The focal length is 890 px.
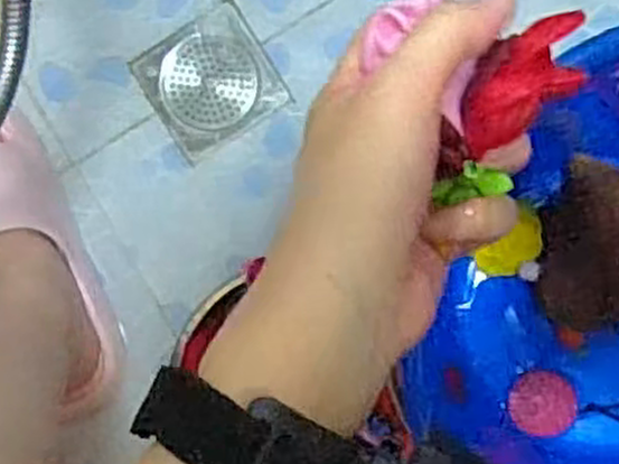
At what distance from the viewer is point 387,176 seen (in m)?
0.254

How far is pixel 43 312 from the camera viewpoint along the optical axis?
1.986 ft

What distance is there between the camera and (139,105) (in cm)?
72.5

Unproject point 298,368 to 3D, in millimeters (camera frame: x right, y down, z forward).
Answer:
(-3, 37, 244)

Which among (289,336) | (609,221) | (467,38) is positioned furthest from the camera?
(609,221)

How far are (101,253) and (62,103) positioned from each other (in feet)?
0.421

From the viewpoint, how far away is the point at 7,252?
25.25 inches

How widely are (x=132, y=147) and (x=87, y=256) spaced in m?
0.097

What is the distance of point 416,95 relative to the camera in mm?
262

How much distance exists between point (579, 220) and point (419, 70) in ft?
1.473

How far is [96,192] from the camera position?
725 mm

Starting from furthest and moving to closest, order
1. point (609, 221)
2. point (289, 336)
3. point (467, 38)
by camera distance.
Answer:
point (609, 221) > point (467, 38) > point (289, 336)

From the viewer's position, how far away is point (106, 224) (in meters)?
0.724

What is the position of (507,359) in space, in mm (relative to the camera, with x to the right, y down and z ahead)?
(151, 97, 686)

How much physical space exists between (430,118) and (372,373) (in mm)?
77

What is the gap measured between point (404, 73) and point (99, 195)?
504 millimetres

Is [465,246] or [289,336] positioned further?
[465,246]

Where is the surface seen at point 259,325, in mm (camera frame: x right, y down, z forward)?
(-14, 26, 248)

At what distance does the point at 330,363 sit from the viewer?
0.247 meters

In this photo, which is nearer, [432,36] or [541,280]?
[432,36]

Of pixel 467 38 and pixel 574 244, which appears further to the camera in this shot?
pixel 574 244

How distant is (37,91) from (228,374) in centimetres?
54.3

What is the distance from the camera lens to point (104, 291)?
2.354 feet
